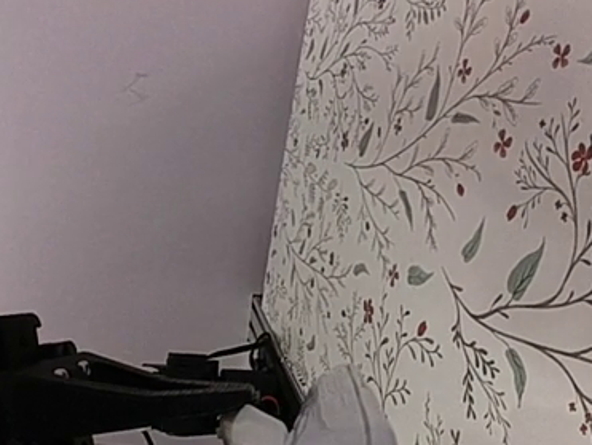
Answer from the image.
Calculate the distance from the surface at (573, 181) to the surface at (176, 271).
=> 0.639 m
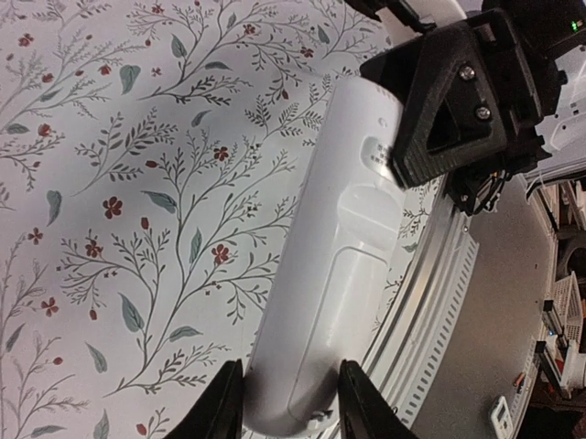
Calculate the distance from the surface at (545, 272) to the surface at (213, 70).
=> 0.836 m
